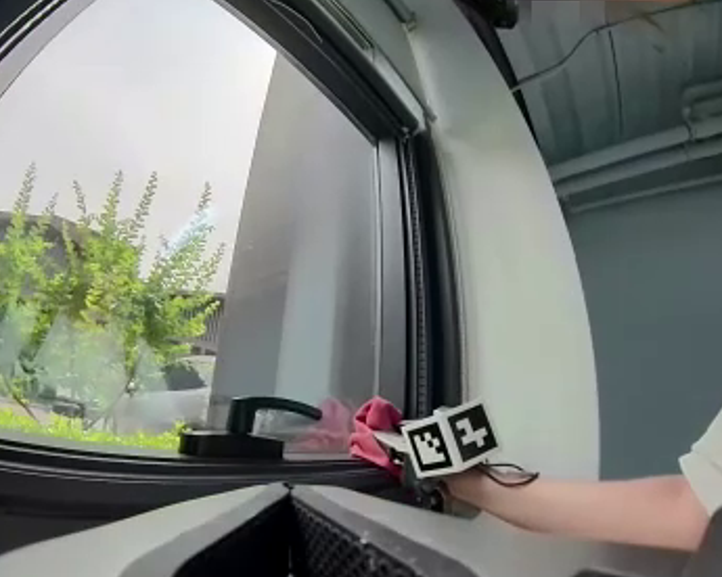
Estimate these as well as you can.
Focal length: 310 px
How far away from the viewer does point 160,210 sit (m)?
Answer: 0.324 meters
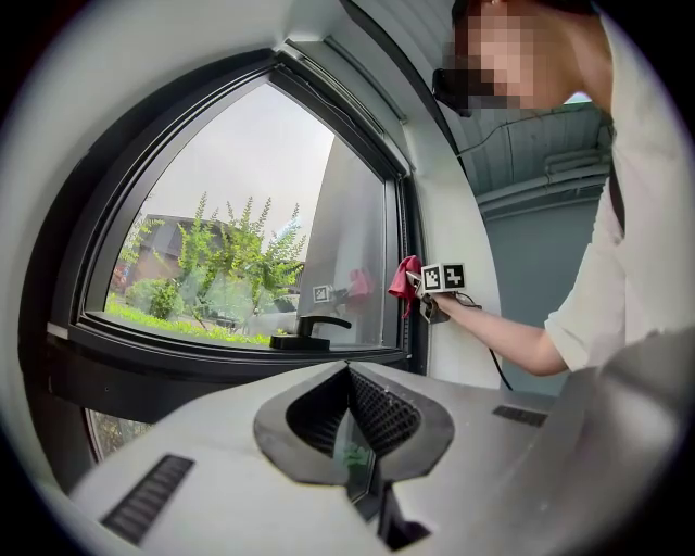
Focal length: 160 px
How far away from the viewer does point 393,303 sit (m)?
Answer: 0.525 meters
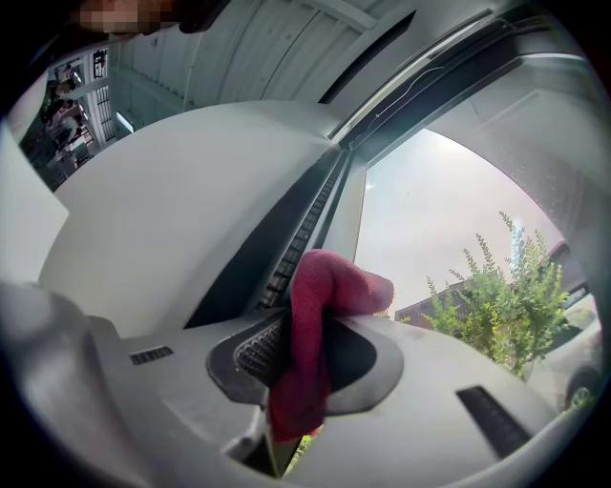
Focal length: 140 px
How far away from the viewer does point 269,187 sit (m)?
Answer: 0.204 meters
